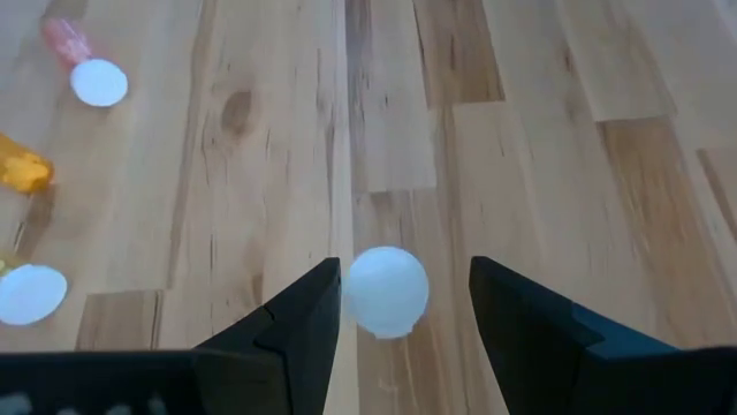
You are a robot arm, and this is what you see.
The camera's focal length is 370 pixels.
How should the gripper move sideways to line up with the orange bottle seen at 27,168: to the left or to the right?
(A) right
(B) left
(B) left
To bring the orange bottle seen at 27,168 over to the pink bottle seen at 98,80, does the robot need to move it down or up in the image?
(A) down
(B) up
(B) up
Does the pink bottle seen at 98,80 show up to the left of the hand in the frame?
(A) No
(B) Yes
(B) Yes
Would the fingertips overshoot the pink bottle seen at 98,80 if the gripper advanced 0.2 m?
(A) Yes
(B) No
(A) Yes
